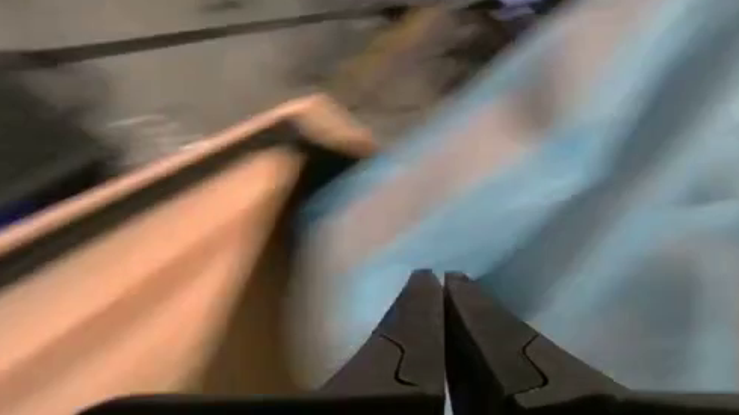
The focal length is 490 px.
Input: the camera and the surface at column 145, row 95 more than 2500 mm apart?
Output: No
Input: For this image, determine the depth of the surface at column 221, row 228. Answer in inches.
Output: 21.1 in
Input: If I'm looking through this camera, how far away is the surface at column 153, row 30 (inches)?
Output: 81.7 in
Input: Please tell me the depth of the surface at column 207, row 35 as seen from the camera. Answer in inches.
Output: 90.8 in
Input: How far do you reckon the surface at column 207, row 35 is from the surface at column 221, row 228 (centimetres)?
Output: 203.5 cm
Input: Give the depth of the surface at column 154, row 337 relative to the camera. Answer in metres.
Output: 0.414 m
